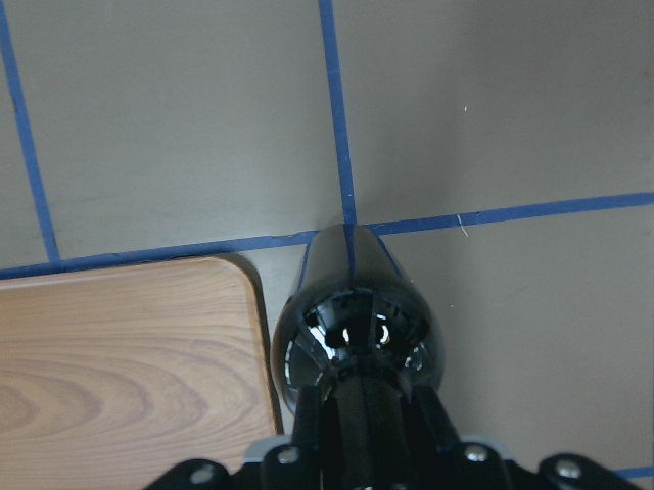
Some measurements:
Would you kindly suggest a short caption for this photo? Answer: Gripper at work over a grey surface
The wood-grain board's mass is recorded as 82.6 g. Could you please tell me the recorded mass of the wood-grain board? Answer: The recorded mass of the wood-grain board is 82.6 g.
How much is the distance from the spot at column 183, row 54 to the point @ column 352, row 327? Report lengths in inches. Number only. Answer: 10.8
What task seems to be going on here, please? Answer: Handling a shiny, rounded object
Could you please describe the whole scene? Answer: A black gripper reaches in from the bottom edge towards a shiny, rounded object with a reflective surface. The object is on or above a grey surface crossed by blue lines. A wood-grain board or tray with a rounded corner lies to the left.
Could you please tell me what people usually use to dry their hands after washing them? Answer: A towel
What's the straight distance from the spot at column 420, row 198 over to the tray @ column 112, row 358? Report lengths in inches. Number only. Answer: 11.3
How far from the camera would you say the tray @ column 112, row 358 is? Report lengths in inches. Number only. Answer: 15.6
